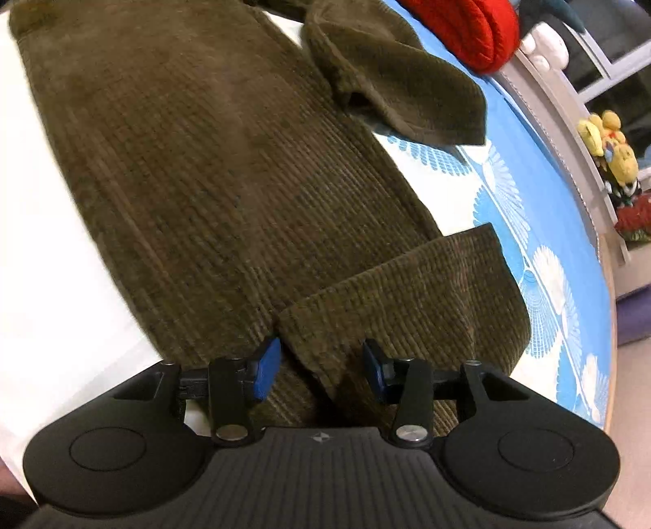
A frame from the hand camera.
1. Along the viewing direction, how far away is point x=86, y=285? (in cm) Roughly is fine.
13 cm
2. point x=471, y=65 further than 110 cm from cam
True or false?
False
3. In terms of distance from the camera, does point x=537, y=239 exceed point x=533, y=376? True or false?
True
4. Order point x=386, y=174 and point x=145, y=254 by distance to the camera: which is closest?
Point x=145, y=254
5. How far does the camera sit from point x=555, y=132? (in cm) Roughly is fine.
88 cm
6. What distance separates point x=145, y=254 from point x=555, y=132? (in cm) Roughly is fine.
141 cm
